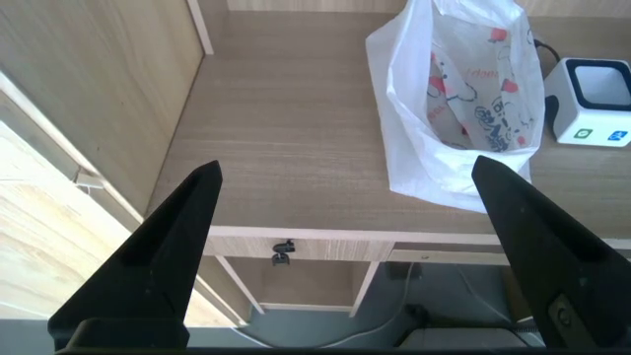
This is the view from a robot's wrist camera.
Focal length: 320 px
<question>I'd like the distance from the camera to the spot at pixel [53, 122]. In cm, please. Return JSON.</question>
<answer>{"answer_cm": 25.8}</answer>
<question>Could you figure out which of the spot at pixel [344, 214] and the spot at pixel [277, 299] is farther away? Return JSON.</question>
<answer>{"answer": "spot at pixel [277, 299]"}</answer>
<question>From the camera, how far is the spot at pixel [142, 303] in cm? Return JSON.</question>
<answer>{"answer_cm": 7.6}</answer>
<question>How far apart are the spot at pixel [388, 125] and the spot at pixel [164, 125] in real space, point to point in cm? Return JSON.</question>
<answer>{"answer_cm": 28.6}</answer>
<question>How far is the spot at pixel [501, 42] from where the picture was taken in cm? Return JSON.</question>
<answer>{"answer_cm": 47.5}</answer>
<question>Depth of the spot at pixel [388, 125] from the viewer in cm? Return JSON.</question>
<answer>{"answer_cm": 37.4}</answer>
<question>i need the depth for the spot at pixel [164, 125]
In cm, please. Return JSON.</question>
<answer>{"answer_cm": 43.2}</answer>
